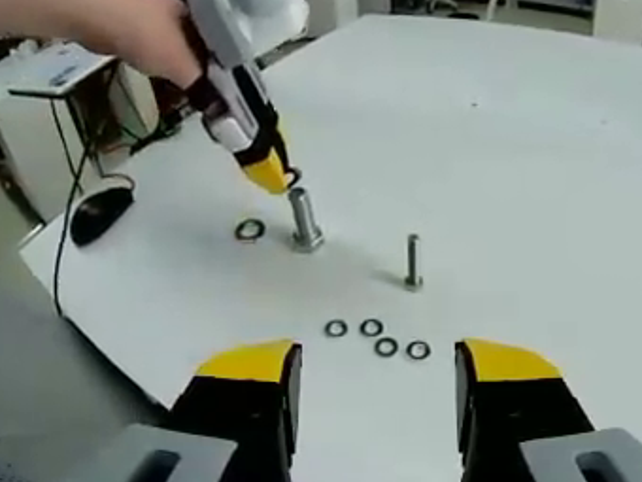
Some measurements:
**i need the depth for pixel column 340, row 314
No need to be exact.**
Pixel column 340, row 314 sits about 0.35m away.

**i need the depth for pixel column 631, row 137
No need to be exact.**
Pixel column 631, row 137 sits about 0.46m away.

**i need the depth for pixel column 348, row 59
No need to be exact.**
Pixel column 348, row 59 sits about 0.83m away.

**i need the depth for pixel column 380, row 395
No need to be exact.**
Pixel column 380, row 395 sits about 0.28m away.

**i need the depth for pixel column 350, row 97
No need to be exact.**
Pixel column 350, row 97 sits about 0.67m away.

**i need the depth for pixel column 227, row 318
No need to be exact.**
Pixel column 227, row 318 sits about 0.36m away.

